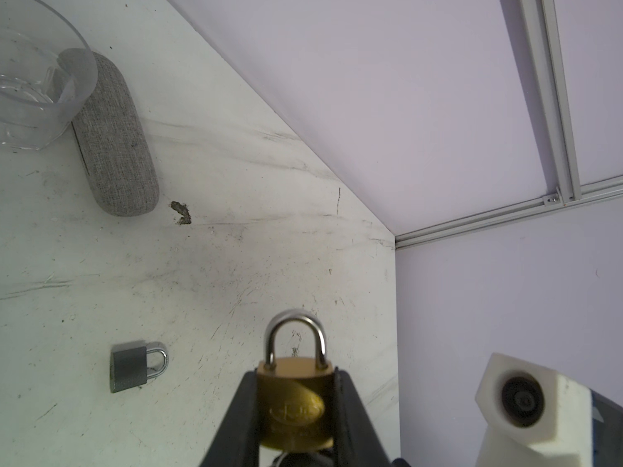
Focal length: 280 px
If I drew a straight line from the surface at column 150, row 18 to the surface at column 211, row 193, how long would it be?
Close to 23.6 cm.

Tell me the distance between the camera and the surface at column 150, row 18.
The depth is 36.6 cm.

Distance between the surface at column 183, row 242 and the surface at column 440, row 453 please
The distance is about 66.5 cm.

Judge whether the surface at column 404, row 439 lies more than 120 cm away from the camera. (yes/no)
no

In this picture, how far from the camera is the surface at column 183, row 242?
33.2 cm.

Estimate the camera's range to the surface at column 211, row 193.
37.8 cm.

For the surface at column 440, row 453 and the surface at column 364, row 28, whose distance to the camera is larger?
That would be the surface at column 440, row 453.

